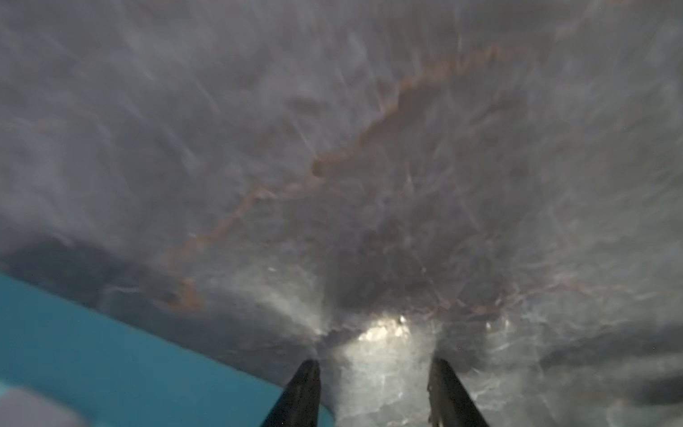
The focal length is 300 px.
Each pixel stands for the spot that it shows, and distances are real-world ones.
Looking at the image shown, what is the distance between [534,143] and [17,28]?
0.485 ft

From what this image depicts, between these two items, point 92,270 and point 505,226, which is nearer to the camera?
point 505,226

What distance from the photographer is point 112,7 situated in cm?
8.8

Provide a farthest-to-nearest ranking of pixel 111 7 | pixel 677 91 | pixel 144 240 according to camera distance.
1. pixel 144 240
2. pixel 111 7
3. pixel 677 91

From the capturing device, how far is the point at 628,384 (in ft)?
0.27

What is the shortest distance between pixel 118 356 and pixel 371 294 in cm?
9.2

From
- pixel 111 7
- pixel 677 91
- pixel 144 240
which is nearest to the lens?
pixel 677 91

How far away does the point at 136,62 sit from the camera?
0.297ft

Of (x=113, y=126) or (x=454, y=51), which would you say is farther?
(x=113, y=126)

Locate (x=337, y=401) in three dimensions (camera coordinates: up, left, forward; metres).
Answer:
(-0.063, 0.001, 0.110)

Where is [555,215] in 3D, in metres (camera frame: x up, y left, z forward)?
(0.000, -0.056, 0.073)

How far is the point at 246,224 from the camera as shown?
0.320 feet

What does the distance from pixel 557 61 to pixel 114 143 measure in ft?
0.41

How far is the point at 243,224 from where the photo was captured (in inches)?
3.85

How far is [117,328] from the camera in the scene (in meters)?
0.12

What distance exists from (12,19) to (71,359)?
0.10 metres

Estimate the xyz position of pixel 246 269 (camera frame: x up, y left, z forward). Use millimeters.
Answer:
(-17, 30, 103)

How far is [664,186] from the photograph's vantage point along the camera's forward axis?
65 millimetres

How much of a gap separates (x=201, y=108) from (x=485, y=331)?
10.3 cm

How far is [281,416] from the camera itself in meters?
0.07

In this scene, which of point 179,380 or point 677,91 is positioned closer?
point 677,91

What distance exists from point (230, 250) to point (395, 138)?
0.06m

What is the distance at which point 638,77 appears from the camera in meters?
0.06
